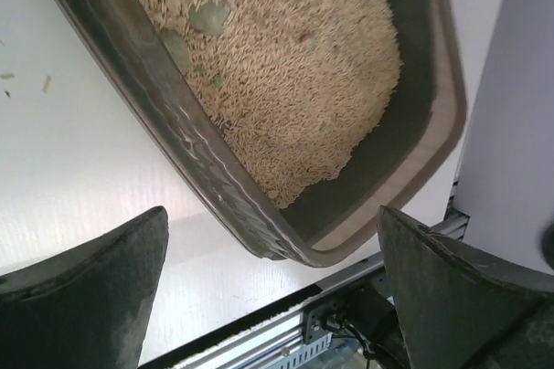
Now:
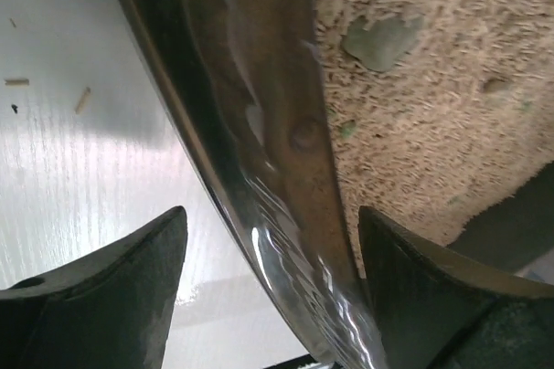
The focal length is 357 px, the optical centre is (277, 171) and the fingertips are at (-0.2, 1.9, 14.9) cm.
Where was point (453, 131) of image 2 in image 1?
[291, 72]
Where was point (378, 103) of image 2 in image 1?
[227, 56]
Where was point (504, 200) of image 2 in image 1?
[373, 129]
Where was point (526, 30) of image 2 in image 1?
[309, 2]
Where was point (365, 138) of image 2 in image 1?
[234, 86]
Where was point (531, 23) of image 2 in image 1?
out of view
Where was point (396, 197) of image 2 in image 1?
[278, 130]
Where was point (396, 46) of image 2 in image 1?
[217, 17]
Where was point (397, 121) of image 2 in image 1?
[244, 67]
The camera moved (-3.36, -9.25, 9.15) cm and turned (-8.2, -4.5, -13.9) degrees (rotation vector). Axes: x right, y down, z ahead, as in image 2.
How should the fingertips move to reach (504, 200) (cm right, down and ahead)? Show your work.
In image 1: (373, 129)
Lens distortion: small
Corrected for the turn = (373, 129) rotated by (8.2, 4.5, 13.9) degrees = (420, 104)
Disparity in y = 104 - 200 = -96 px
Pixels from centre = 104 - 171 = -67 px
Depth = (focal length · move down - pixels from centre · move ahead) / disparity = (357 · (-9.25) - (-67) · 9.15) / (-96) = (-3302.25 - (-613.05)) / (-96) = -2689.2 / (-96) = 28.0 cm
Right of the camera ≈ 18.0 cm
Down from the camera ≈ 2.3 cm
From the fingertips = (right, down, depth) - fingertips = (18.0, 2.3, 28.0) - (-0.2, 1.9, 14.9) = (18.2, 0.4, 13.1) cm
Between the fingers? no
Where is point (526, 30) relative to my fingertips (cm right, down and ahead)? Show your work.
In image 1: (309, 2)
Lens distortion: small
Corrected for the turn = (309, 2) rotated by (8.2, 4.5, 13.9) degrees = (392, -50)
Disparity in x = 392 - 526 = -134 px
Pixels from centre = 392 - 277 = 115 px
Depth = (focal length · move right - pixels from centre · move ahead) / disparity = (357 · (-3.36) - 115 · 9.15) / (-134) = (-1199.52 - 1052.25) / (-134) = -2251.77 / (-134) = 16.8 cm
Right of the camera ≈ 11.9 cm
Down from the camera ≈ -6.7 cm
From the fingertips = (right, down, depth) - fingertips = (11.9, -6.7, 16.8) - (-0.2, 1.9, 14.9) = (12.1, -8.6, 1.9) cm
Between the fingers? no
